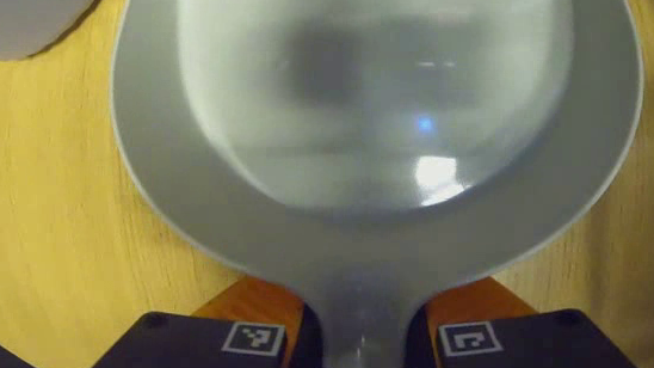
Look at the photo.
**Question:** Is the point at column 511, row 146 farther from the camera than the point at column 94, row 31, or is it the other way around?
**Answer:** The point at column 94, row 31

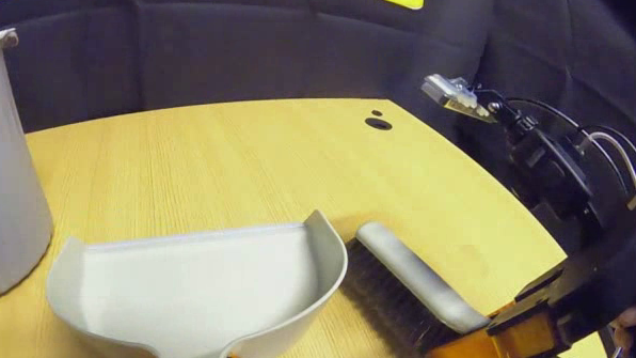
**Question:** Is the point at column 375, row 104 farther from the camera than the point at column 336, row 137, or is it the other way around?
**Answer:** The point at column 375, row 104

